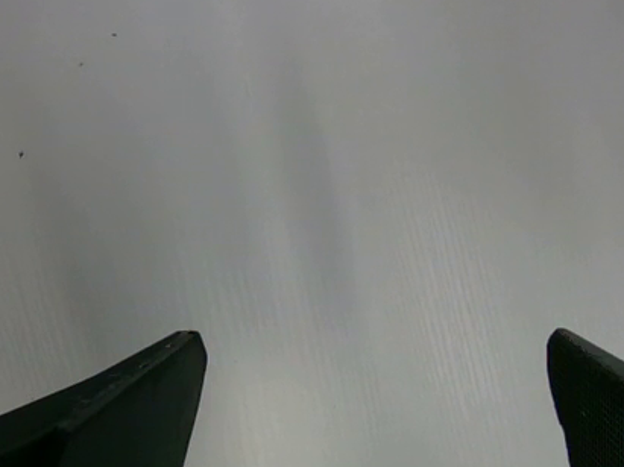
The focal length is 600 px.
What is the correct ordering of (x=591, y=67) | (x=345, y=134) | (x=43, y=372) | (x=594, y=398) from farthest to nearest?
1. (x=591, y=67)
2. (x=345, y=134)
3. (x=43, y=372)
4. (x=594, y=398)

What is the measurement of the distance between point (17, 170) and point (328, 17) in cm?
18.7

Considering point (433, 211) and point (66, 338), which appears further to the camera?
point (433, 211)

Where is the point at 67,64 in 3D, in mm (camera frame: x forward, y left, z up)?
(323, 126, 87)

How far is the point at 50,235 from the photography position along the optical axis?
31.7cm

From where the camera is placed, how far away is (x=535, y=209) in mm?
364

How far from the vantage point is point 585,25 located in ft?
1.239

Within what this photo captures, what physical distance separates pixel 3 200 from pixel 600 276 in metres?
0.350

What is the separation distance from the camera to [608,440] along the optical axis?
101mm

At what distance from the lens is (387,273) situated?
13.64 inches

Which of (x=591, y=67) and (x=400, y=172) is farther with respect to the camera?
(x=591, y=67)

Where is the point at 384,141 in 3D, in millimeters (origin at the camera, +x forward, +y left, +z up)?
(350, -43, 54)

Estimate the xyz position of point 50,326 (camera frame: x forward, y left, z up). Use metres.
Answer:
(0.314, 0.134, -0.048)

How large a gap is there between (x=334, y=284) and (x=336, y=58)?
0.130m

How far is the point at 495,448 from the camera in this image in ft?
1.153

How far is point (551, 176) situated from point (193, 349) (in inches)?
11.55

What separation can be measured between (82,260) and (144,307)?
0.040 metres

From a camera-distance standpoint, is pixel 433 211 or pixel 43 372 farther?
pixel 433 211

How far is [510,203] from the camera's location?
0.362 meters

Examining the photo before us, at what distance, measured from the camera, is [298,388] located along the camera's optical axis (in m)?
0.334

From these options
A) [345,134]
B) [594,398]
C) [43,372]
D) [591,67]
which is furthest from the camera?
[591,67]

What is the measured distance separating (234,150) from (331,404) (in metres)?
0.153

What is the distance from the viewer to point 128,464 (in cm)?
11.0
